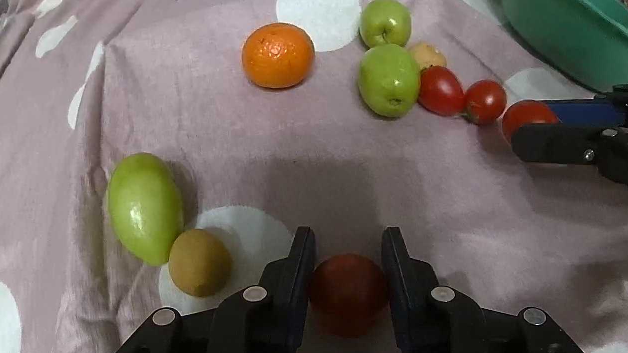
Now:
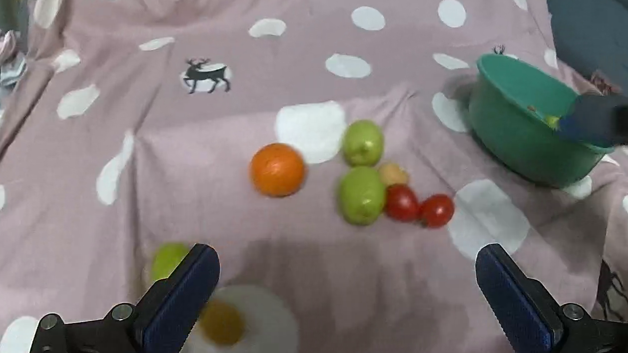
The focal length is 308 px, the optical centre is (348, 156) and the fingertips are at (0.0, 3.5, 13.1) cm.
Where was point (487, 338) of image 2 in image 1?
[567, 268]
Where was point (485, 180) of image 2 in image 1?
[537, 69]
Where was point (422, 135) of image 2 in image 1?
[455, 18]
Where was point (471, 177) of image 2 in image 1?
[520, 66]
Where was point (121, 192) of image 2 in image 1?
[83, 108]
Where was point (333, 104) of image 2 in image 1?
out of view
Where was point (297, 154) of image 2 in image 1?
[303, 36]
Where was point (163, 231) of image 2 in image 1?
[132, 147]
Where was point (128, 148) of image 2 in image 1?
[95, 59]
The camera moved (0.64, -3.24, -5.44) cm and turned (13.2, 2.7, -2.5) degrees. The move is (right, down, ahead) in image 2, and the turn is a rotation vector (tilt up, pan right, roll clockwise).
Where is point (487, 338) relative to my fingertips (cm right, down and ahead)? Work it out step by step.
Match in image 1: (567, 268)
Lens distortion: too large to triangulate
Depth by eye ~ 16.4 cm
Right of the camera ~ 9.3 cm
Down from the camera ~ 12.2 cm
From the fingertips = (right, down, depth) - fingertips = (9.3, 12.2, 16.4) - (0.0, 3.5, 13.1) = (9.3, 8.7, 3.3) cm
Between the fingers? no
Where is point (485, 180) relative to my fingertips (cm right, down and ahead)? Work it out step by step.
Match in image 1: (537, 69)
Lens distortion: too large to triangulate
Depth by eye ~ 24.3 cm
Right of the camera ~ 11.6 cm
Down from the camera ~ 2.1 cm
From the fingertips = (right, down, depth) - fingertips = (11.6, 2.1, 24.3) - (0.0, 3.5, 13.1) = (11.6, -1.4, 11.2) cm
Between the fingers? no
